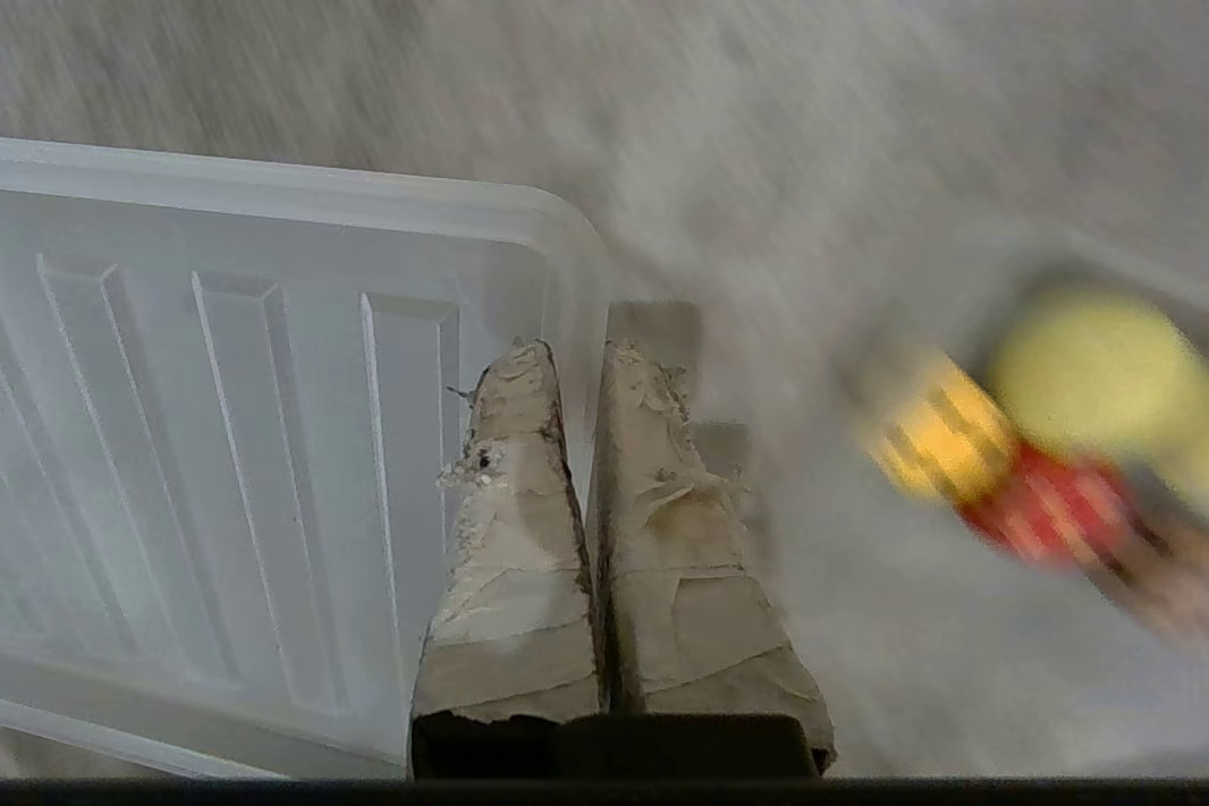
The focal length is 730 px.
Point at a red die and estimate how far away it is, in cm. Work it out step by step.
Position in the image: (1056, 514)
Opposite edges: (1032, 563), (1057, 460)
Size in the image = √((1057 - 1032)² + (563 - 460)²) = 106 px
Physical size ≈ 4.5 cm
Depth = focal length · physical size / size in the image = 730 · 4.5 / 106 = 31.0 cm
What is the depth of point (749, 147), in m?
0.288
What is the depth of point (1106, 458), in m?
0.280
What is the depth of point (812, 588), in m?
0.375
